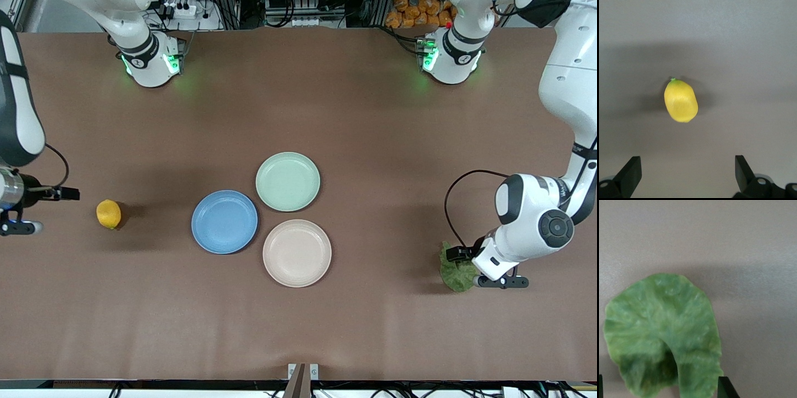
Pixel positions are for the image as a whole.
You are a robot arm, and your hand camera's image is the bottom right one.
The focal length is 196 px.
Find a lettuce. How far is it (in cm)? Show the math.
Pixel: (661, 345)
Opposite edges: (617, 366), (719, 338)
Size in the image = √((719 - 617)² + (366 - 338)²) = 106 px
Actual size ≈ 9.9 cm
Distance = focal length × actual size / size in the image = 196 × 9.9 / 106 = 18.3 cm
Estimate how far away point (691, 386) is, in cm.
18.2
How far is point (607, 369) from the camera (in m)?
0.187
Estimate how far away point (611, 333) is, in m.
0.181
